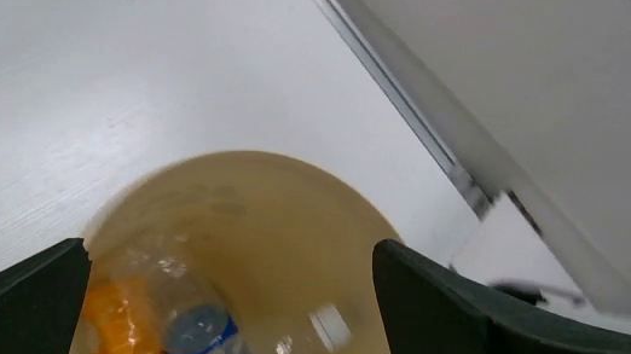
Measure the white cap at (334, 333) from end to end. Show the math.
Real size ≈ 3.5 cm
Edge pixels: (319, 308), (343, 347)
Apparent size = √((343 - 319)² + (347 - 308)²) = 46 px
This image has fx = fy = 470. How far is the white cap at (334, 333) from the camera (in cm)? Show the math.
Depth = focal length · real size / apparent size = 470 · 3.5 / 46 = 35.8 cm
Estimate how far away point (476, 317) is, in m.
0.083
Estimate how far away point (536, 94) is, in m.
0.658
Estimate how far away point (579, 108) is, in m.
0.629
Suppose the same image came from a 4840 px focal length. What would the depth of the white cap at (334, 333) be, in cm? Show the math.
Depth = focal length · real size / apparent size = 4840 · 3.5 / 46 = 368.3 cm
